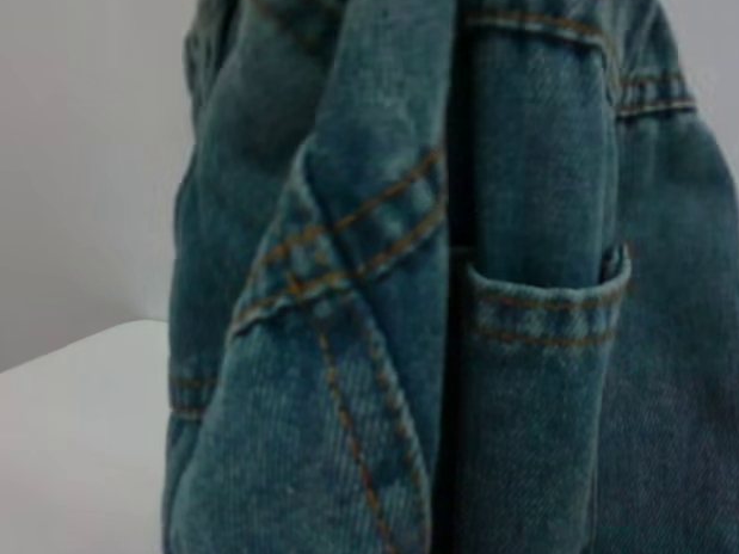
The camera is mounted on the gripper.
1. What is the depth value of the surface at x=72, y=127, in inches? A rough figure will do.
Approximately 24 inches.
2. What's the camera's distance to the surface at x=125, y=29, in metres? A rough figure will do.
Looks like 0.57 metres.
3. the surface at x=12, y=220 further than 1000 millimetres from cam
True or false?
false
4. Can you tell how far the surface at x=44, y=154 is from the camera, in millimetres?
I'd estimate 617 millimetres.
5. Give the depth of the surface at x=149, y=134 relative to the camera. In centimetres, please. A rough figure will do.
Depth: 60 centimetres.
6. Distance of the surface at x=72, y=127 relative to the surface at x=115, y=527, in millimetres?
roughly 365 millimetres
